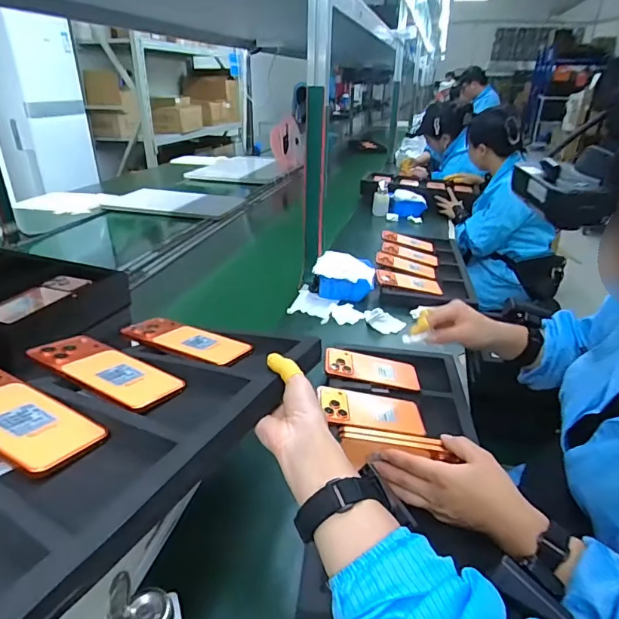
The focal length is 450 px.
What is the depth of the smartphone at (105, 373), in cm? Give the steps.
Edge pixels: (27, 351), (184, 387)
True span across the view ≈ 17.1 cm
Span in pixels = √((184 - 27)² + (387 - 351)²) = 161 px
Distance = focal length × true span / span in pixels = 450 × 17.1 / 161 = 47.8 cm
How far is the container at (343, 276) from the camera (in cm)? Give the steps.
Edge pixels: (312, 272), (375, 272)
True span across the view ≈ 14.2 cm
Span in pixels = 375 - 312 = 63 px
Distance = focal length × true span / span in pixels = 450 × 14.2 / 63 = 101.4 cm
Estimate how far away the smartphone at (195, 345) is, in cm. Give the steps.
Edge pixels: (131, 324), (243, 356)
True span across the view ≈ 15.0 cm
Span in pixels = √((243 - 131)² + (356 - 324)²) = 116 px
Distance = focal length × true span / span in pixels = 450 × 15.0 / 116 = 58.2 cm
